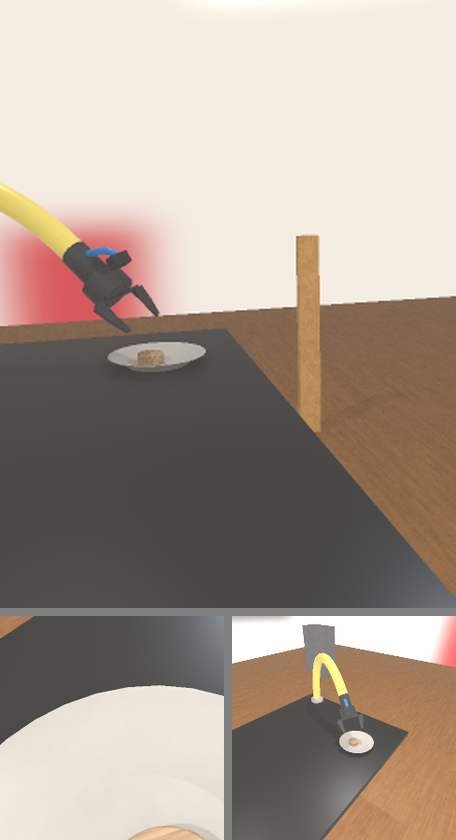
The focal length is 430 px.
**Question:** Say the depth of the point at column 171, row 799.
**Answer:** It's about 196 mm away.

**Question:** Which is farther out, the point at column 43, row 712 or the plate seen at column 132, row 782?
**Answer:** Farther: the point at column 43, row 712

**Question:** Report the depth value at the point at column 40, row 816.
**Answer:** Maybe 207 mm.

